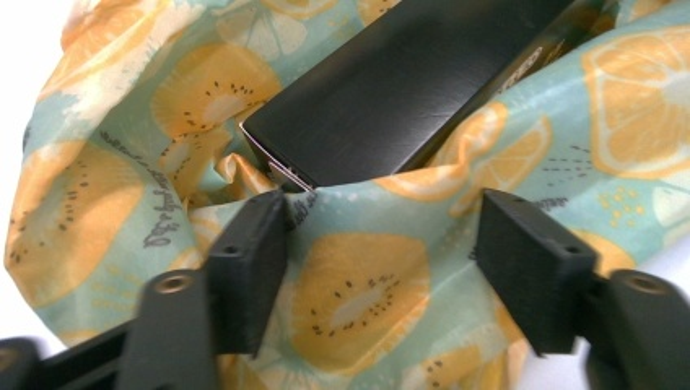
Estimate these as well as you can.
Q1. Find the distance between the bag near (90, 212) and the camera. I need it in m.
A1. 0.081 meters.

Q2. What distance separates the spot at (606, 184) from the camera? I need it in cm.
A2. 9.5 centimeters.

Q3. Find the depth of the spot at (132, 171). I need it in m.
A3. 0.090 meters.

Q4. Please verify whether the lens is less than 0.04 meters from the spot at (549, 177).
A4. No.

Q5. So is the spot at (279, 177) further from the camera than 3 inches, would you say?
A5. Yes.

